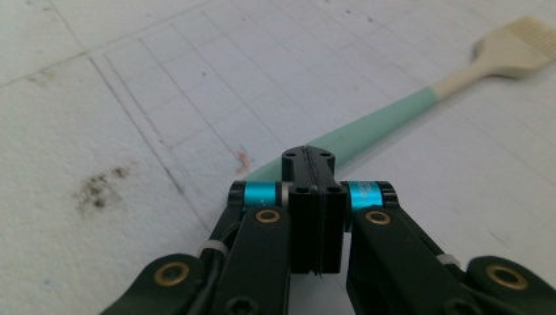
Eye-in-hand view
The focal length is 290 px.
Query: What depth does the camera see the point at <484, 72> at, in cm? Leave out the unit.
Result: 15.0
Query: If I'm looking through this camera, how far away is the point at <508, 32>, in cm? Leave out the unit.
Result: 16.6
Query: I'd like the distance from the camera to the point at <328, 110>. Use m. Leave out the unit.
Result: 0.135
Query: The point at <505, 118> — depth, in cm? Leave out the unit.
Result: 13.7
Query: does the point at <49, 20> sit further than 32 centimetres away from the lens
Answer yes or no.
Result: no
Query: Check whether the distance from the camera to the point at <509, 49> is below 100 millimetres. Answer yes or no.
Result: no
